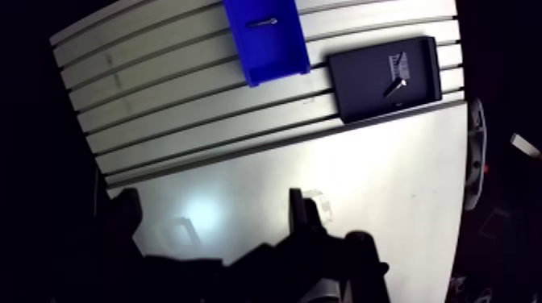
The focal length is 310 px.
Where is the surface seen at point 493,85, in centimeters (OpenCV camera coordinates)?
(139.2, -45.8, 149.6)

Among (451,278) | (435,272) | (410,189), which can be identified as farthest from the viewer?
(451,278)

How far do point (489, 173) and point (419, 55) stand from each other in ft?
5.894

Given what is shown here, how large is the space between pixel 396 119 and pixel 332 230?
0.276 metres

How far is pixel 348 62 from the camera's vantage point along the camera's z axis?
517 mm

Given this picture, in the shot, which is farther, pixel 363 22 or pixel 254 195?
pixel 254 195

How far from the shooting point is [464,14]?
1.321 metres

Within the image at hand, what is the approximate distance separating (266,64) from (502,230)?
2556mm

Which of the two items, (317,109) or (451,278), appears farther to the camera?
(451,278)

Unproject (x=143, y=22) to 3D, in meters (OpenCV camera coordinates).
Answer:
(-0.223, -0.247, 0.482)

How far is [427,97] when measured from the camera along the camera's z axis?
0.539m

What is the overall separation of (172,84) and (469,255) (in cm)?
258.0

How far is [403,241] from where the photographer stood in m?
0.686

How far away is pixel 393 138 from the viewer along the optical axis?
573 mm

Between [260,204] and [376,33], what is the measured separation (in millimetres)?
402

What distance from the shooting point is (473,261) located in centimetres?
210.9

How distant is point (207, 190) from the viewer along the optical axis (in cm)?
61.4

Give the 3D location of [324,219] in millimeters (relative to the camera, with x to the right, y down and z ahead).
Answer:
(122, 128, 646)

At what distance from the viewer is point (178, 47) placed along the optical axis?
510mm

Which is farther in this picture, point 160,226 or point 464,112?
point 160,226

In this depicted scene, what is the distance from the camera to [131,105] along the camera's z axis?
54.7 cm

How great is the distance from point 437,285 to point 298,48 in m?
0.789

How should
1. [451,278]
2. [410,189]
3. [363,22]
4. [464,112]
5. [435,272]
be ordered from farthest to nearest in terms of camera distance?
[451,278] > [435,272] > [410,189] > [464,112] > [363,22]
